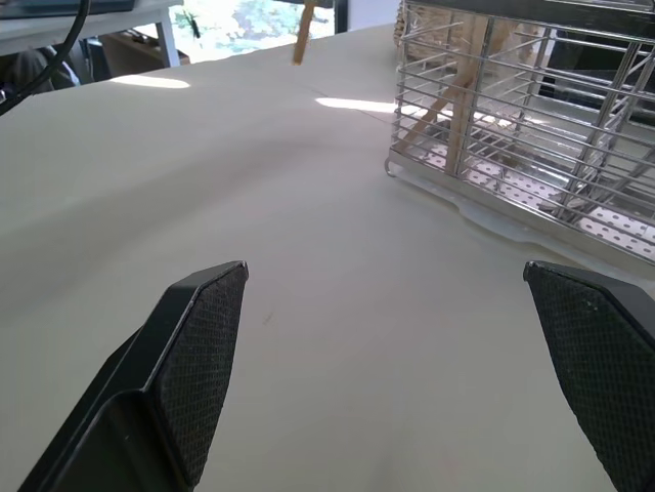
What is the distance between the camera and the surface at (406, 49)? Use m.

Roughly 0.286 metres

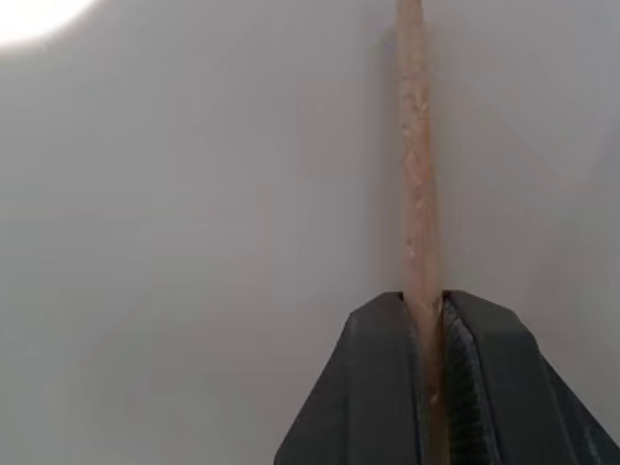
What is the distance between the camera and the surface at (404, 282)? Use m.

Roughly 0.098 metres

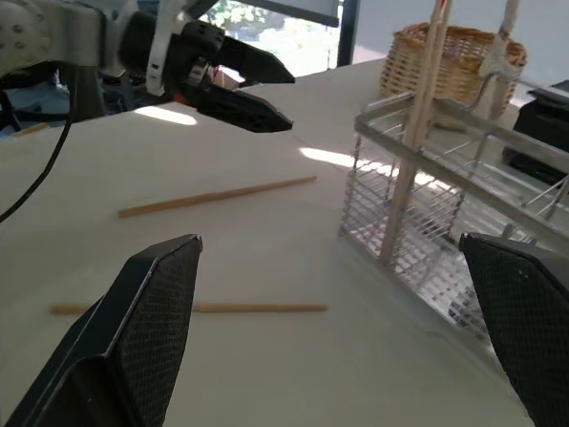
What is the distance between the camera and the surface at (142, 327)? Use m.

Roughly 0.064 metres

